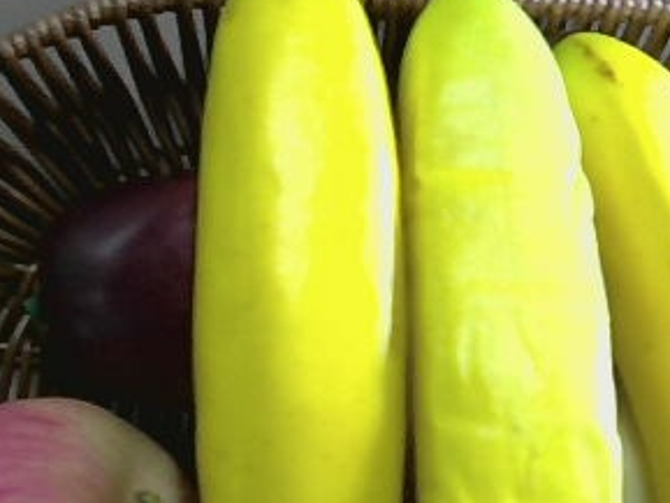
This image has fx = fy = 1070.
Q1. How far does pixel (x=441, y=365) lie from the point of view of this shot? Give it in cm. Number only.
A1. 18.6

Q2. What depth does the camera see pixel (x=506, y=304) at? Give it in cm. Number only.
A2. 18.5

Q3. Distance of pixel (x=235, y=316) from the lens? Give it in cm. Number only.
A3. 19.0

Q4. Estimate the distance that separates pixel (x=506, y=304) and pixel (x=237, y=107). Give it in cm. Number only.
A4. 6.0

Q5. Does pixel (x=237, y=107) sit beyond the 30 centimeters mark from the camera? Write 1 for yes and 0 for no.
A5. 0

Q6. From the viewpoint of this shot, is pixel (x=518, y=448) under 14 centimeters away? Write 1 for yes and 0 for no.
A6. 0

